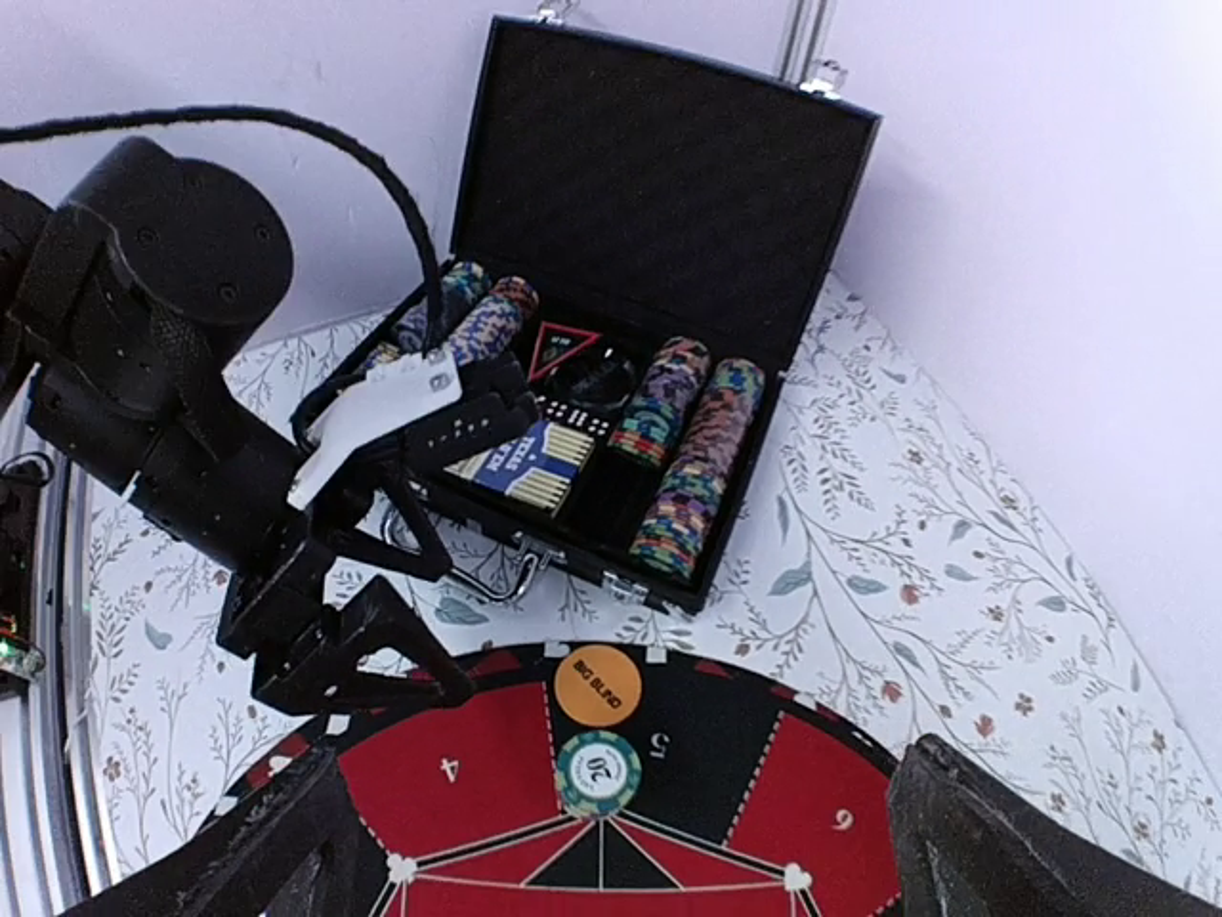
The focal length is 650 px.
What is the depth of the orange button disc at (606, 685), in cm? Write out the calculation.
True size ~ 4.8 cm
Opposite edges: (554, 685), (640, 685)
Size in pixels = 640 - 554 = 86 px
Depth = focal length * true size / size in pixels = 650 * 4.8 / 86 = 36.3 cm
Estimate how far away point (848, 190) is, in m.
0.40
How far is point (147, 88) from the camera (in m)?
0.33
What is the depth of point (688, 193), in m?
0.45
